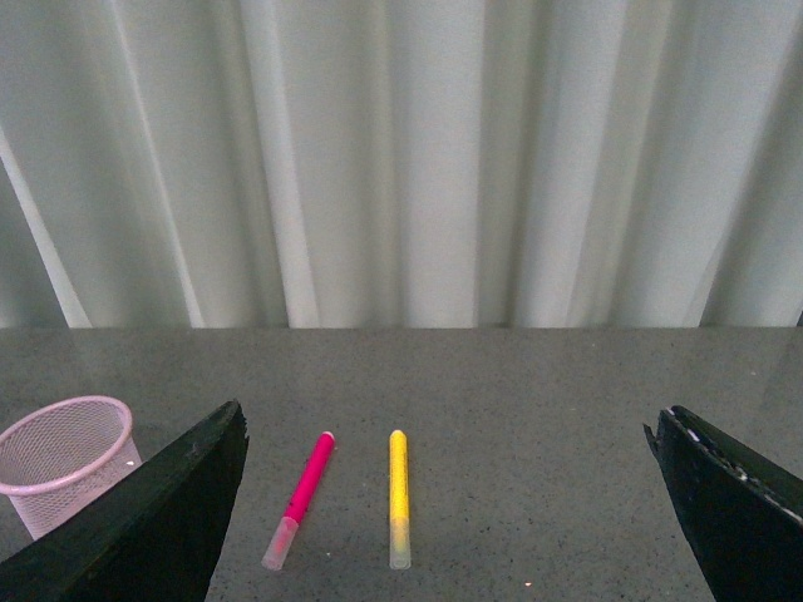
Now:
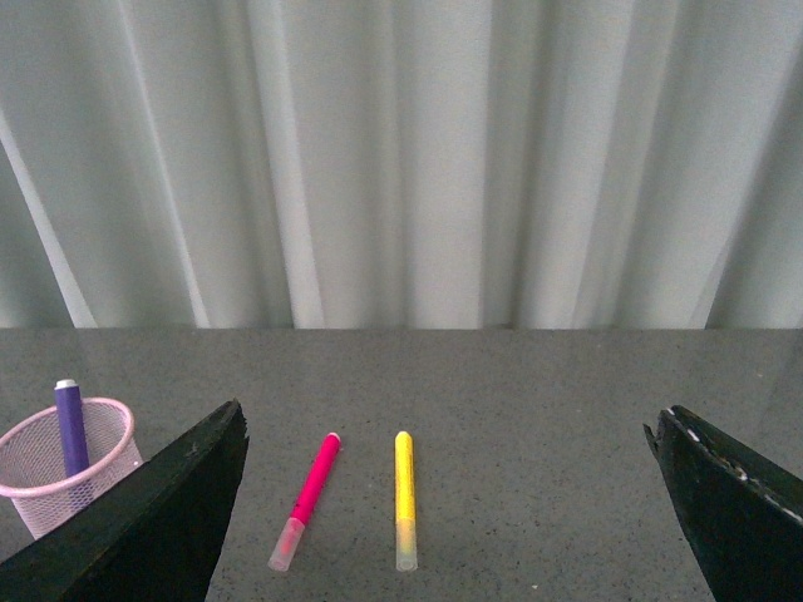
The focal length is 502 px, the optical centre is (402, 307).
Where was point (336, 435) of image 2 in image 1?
[331, 434]
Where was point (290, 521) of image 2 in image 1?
[284, 520]
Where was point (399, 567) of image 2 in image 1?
[393, 565]
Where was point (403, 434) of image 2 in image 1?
[397, 433]
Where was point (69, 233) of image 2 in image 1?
[63, 233]
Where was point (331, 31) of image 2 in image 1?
[325, 31]
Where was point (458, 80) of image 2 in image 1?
[452, 80]
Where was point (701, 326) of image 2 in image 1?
[696, 325]
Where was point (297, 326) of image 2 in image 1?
[293, 326]
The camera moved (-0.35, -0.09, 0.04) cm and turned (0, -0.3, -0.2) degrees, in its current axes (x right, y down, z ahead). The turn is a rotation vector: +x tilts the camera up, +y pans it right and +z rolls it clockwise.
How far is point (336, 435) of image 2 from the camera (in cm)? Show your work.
Match in image 1: (331, 434)
Lens distortion: small
Corrected for the turn = (331, 434) rotated by (0, 0.3, 0.2) degrees = (333, 434)
Shift in x = 333 - 336 = -3 px, too small to triangulate
Depth ≈ 46.7 cm
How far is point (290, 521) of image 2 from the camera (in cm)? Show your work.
Match in image 1: (284, 520)
Lens distortion: small
Corrected for the turn = (284, 520) rotated by (0, 0.3, 0.2) degrees = (286, 519)
Shift in x = 286 - 290 = -4 px, too small to triangulate
Depth ≈ 38.5 cm
